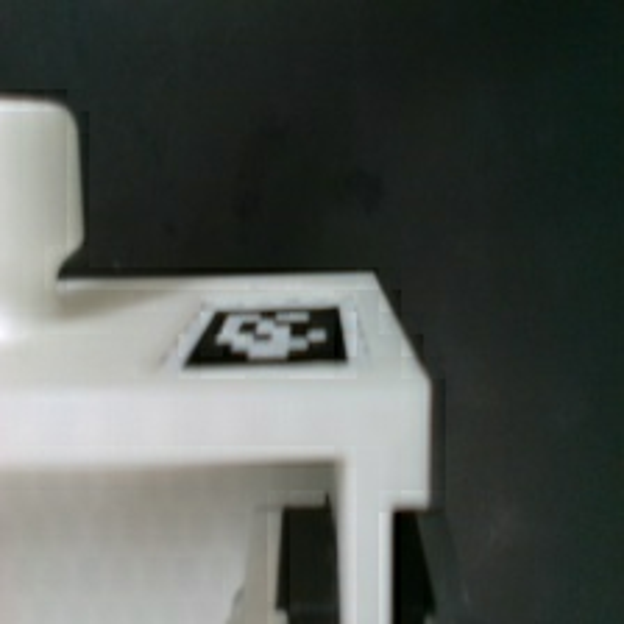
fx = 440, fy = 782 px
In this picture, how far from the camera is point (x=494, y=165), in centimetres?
12.5 cm
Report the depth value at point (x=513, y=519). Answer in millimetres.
142 mm
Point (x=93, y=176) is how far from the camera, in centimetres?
12.6 cm
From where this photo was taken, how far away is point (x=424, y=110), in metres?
0.122 m
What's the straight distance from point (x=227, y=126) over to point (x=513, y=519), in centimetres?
11.3 cm
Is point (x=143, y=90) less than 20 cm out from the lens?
yes
